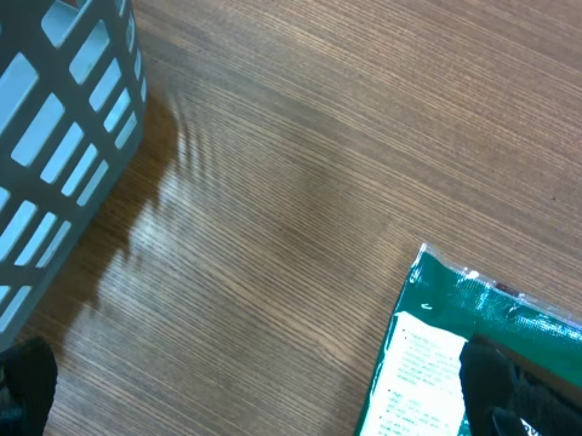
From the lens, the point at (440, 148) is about 28 cm away.
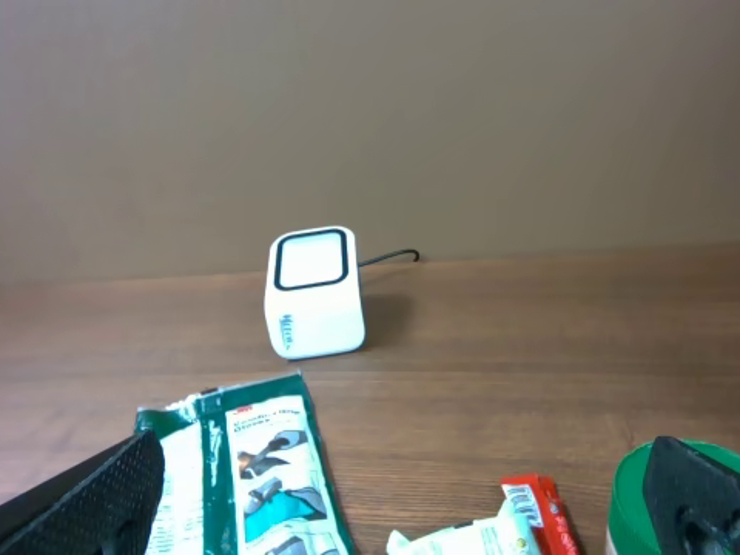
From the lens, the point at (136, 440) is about 9 cm away.
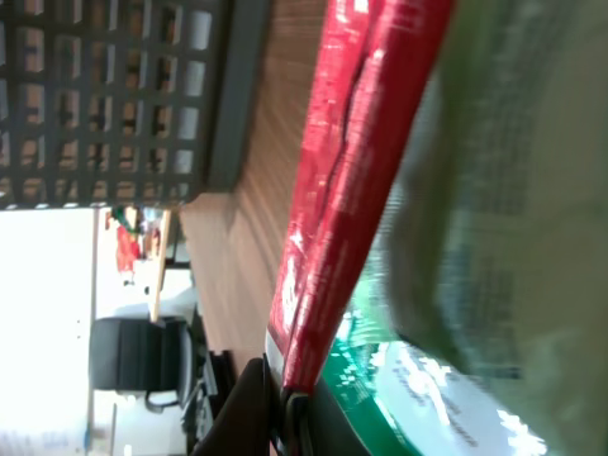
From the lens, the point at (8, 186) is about 30 cm away.
